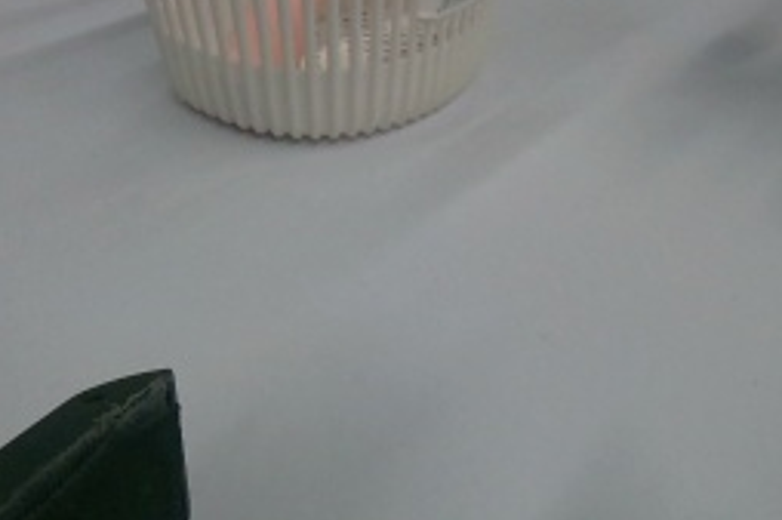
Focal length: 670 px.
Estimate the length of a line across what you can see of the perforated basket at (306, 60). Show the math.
Physical size ≈ 12.8 cm
Edge pixels: (164, 60), (481, 60)
Apparent size = 481 - 164 = 317 px
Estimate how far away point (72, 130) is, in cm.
25.8
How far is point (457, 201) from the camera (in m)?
0.252
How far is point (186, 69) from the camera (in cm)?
25.2
